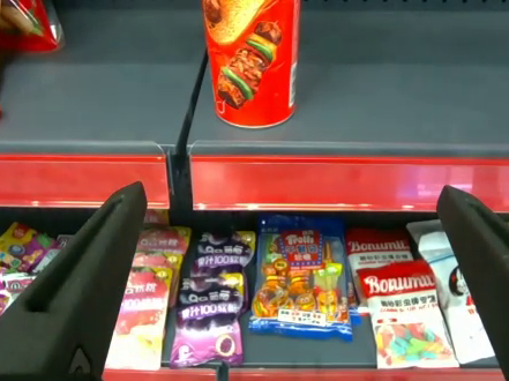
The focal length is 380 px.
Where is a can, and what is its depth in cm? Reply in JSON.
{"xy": [249, 24], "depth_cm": 23.8}
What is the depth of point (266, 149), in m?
0.27
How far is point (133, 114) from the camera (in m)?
0.30
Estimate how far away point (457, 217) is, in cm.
11.6
